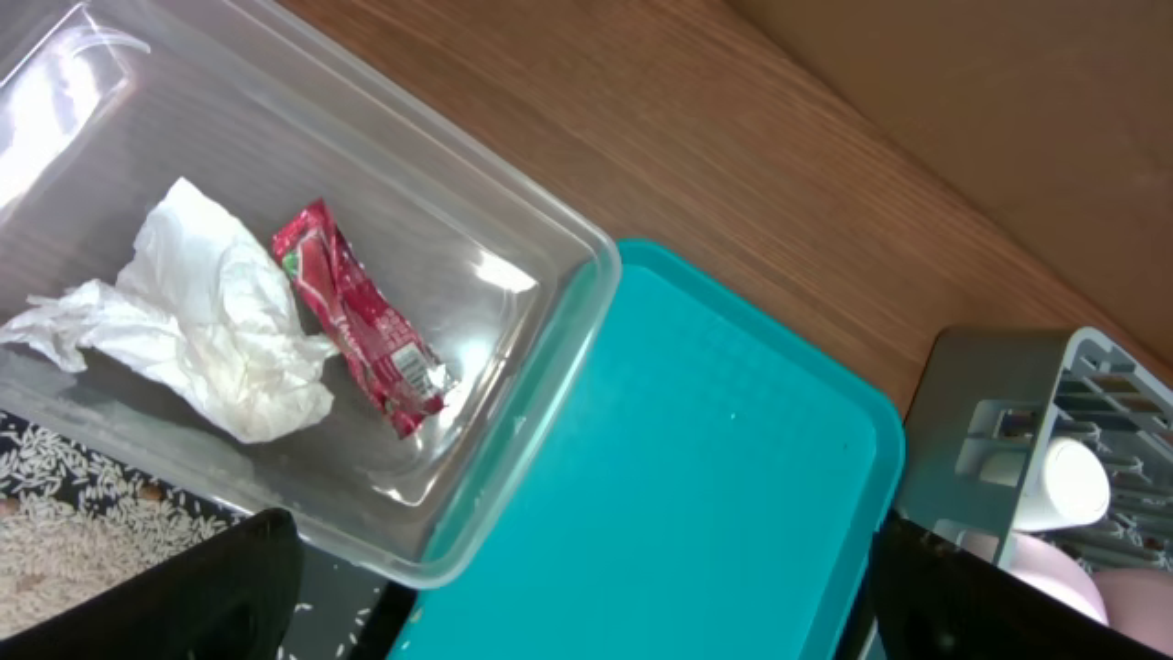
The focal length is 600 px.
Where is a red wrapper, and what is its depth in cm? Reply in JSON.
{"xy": [396, 369], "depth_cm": 32.0}
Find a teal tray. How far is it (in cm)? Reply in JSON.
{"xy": [679, 543], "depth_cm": 40.8}
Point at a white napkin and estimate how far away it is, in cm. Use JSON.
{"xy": [193, 319], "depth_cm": 28.6}
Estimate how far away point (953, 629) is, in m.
0.075
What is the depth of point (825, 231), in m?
0.473
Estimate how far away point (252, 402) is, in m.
0.294
